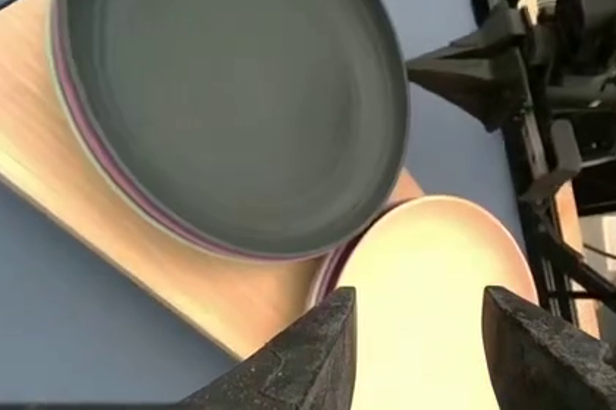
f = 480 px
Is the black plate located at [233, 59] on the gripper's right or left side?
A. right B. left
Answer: B
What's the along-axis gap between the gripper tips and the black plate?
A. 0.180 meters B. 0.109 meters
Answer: A
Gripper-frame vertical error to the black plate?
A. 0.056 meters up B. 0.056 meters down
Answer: A
